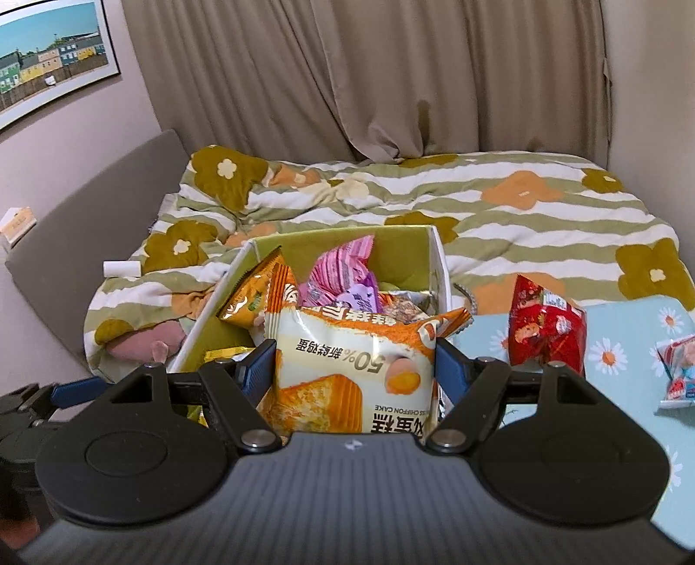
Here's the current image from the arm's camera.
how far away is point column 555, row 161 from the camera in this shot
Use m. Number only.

1.039

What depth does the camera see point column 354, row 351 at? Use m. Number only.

0.112

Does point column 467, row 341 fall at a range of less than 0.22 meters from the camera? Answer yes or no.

No.

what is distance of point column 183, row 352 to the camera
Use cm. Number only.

28.8

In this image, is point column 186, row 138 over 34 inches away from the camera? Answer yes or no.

Yes.

